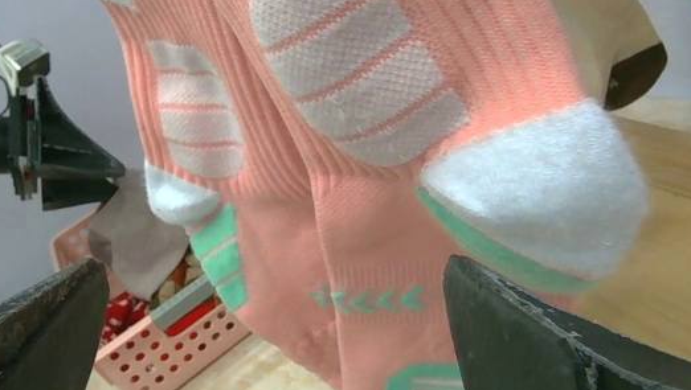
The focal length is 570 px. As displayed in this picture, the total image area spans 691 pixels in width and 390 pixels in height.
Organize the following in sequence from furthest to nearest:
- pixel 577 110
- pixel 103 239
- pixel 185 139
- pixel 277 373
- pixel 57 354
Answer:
pixel 103 239 > pixel 277 373 > pixel 185 139 > pixel 577 110 > pixel 57 354

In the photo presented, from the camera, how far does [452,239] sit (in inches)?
6.80

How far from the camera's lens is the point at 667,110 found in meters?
0.551

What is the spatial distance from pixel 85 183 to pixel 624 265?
48.1cm

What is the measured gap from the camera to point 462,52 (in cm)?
14.0

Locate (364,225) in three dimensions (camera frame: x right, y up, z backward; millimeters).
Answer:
(5, -9, -177)

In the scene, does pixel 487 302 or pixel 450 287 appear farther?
pixel 450 287

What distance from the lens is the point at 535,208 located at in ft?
0.465

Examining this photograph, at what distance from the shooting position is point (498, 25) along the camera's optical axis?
13.6 cm

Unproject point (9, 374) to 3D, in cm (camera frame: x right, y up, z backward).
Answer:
(-5.6, -3.0, -9.0)

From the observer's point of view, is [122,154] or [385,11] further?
[122,154]

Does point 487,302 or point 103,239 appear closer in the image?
point 487,302

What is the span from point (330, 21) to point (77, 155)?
0.445 metres

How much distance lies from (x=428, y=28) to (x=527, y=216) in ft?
0.168

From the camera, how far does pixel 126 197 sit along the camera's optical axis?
22.90 inches

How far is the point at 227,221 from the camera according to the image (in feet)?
0.777

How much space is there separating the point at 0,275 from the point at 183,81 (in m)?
0.722

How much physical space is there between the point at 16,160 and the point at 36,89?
85mm

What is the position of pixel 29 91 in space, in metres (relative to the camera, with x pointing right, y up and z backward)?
(-0.310, 0.101, -0.533)

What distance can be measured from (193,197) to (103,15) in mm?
666

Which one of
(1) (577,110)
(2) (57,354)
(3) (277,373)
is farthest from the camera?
(3) (277,373)

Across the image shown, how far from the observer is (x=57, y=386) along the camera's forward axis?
4.29 inches

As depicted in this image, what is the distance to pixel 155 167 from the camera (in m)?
0.241
